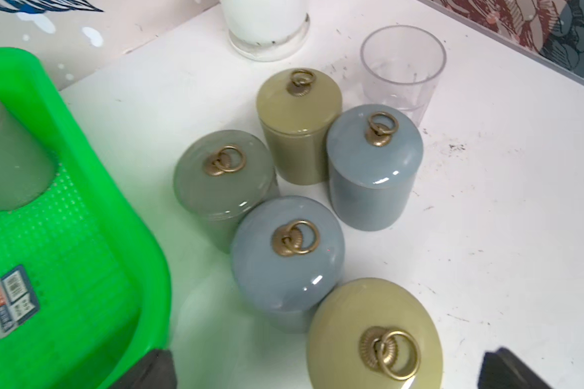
Q1. How far ahead of the fingertips is the olive canister seen at x=372, y=358, measured along the gripper's pointing direction?
A1. Something like 0.060 m.

Q2. right shift needed to reach the olive canister seen at x=372, y=358?
A2. Yes

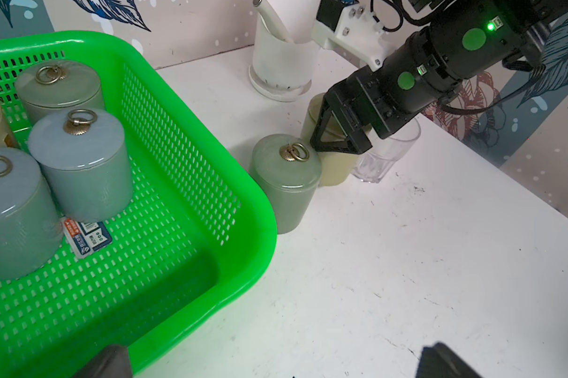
Q3. How far ahead of the fingertips is the green basket seen at x=255, y=213, measured along the gripper's pointing direction?
A3. Something like 0.173 m.

Q4. right shift needed to reach the green basket seen at x=255, y=213?
A4. No

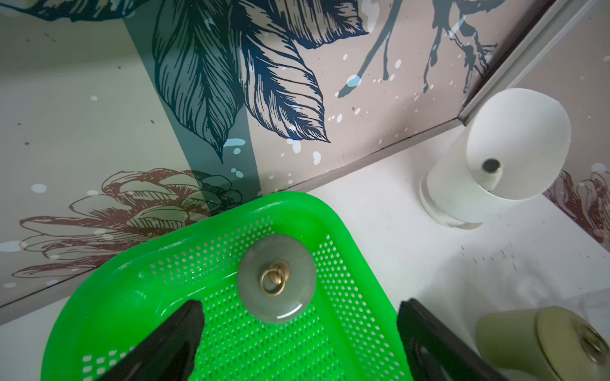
Q5. How far ahead of the fingertips is the tea canister seen at x=277, y=278, measured along the gripper's pointing direction?
A5. Something like 0.083 m.

Q6. right shift needed to reach the tea canister seen at x=277, y=278?
A6. No

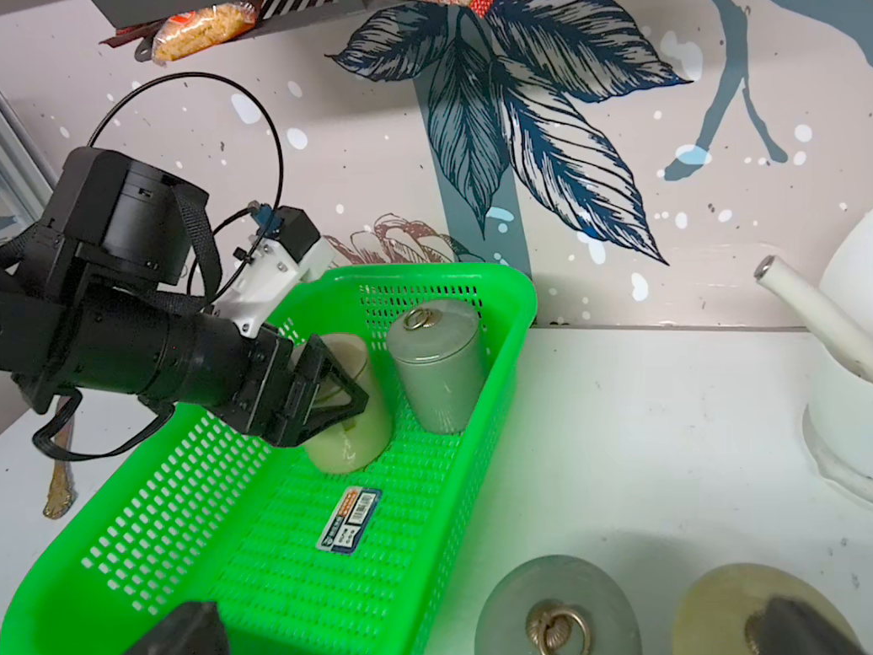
Q7. How far ahead of the fingertips is the grey-green canister, measured along the gripper's pointing direction?
A7. Something like 0.325 m.

Q8. right shift needed to reach the grey-green canister?
A8. No

